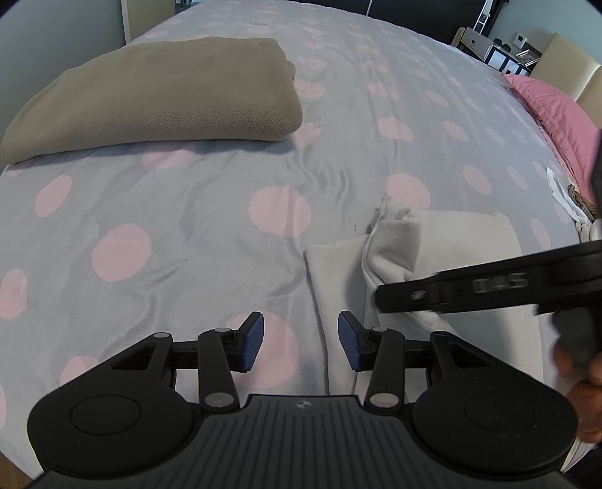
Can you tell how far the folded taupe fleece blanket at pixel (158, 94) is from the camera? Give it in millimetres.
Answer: 285
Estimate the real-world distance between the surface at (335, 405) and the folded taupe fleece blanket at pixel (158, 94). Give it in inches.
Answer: 15.0
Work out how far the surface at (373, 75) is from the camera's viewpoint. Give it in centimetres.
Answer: 54.1
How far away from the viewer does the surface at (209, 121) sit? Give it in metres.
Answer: 0.293
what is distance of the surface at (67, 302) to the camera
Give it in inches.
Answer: 8.3
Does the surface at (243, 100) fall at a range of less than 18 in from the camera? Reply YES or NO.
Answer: YES.
